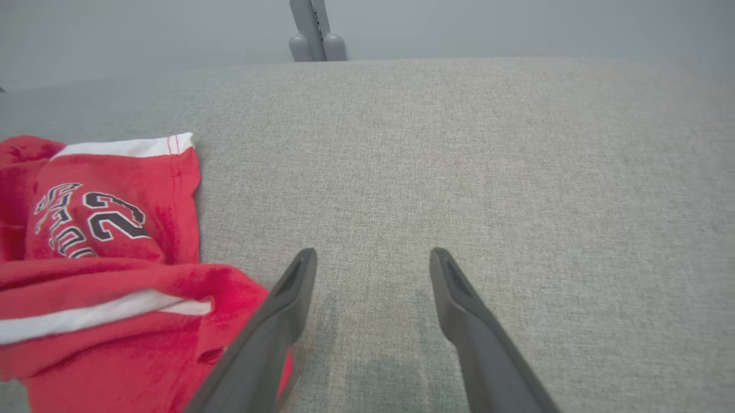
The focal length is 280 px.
more distant: the point at column 429, row 63 or the point at column 302, row 191 - the point at column 429, row 63
camera-to-point at column 556, row 278 distance - 14 centimeters
distance between the point at column 556, row 278 and the point at column 619, row 42 - 58 centimeters
nearer the camera, the point at column 619, row 42 or the point at column 387, row 203 - the point at column 387, row 203
distance from camera to the point at column 600, row 88 - 20 centimeters
